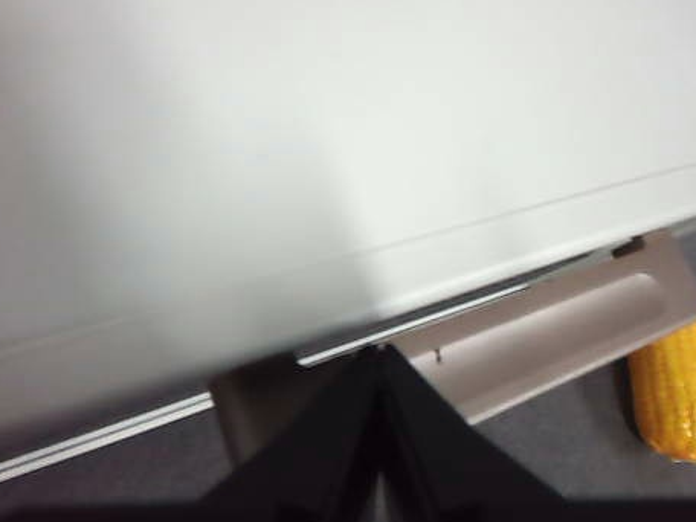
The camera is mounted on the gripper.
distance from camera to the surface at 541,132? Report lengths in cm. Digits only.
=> 16.5
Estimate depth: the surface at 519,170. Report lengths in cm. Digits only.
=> 15.8
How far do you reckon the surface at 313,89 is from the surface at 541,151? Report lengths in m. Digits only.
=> 0.058
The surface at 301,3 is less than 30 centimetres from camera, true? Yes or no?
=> yes
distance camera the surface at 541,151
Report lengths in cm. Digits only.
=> 16.3
